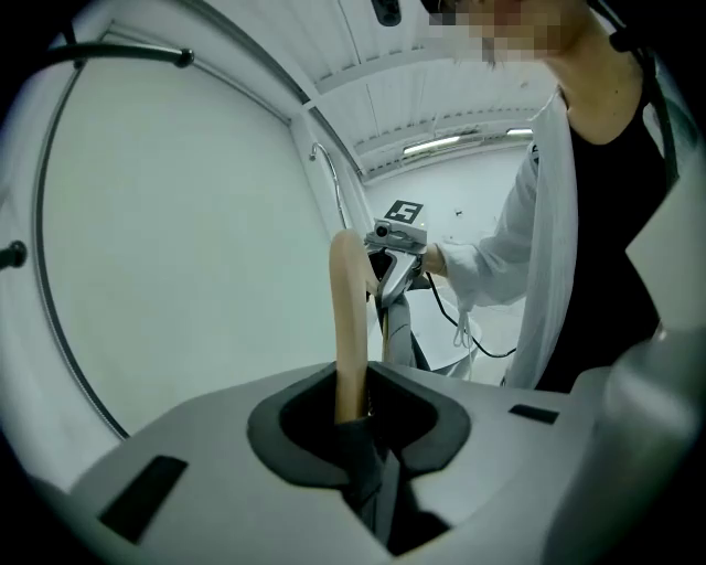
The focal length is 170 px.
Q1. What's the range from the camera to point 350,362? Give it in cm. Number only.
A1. 9.5

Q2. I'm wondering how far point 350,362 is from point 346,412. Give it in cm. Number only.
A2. 3.2

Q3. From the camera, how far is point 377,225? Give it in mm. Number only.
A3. 268

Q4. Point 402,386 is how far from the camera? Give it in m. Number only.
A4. 0.072

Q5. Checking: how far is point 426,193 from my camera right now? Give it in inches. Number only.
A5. 160.4

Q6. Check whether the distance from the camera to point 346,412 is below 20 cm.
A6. Yes

